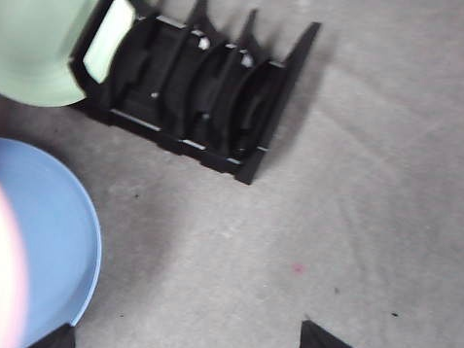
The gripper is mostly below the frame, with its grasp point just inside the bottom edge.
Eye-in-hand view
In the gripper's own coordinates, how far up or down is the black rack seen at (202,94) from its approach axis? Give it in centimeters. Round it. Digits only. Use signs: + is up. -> +4
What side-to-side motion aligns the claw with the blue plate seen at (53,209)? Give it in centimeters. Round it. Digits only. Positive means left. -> +12
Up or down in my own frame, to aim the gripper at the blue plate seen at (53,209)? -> down
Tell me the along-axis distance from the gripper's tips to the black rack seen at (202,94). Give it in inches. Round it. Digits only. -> 12
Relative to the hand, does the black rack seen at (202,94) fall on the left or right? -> right
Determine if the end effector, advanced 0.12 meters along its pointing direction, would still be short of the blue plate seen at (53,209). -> yes
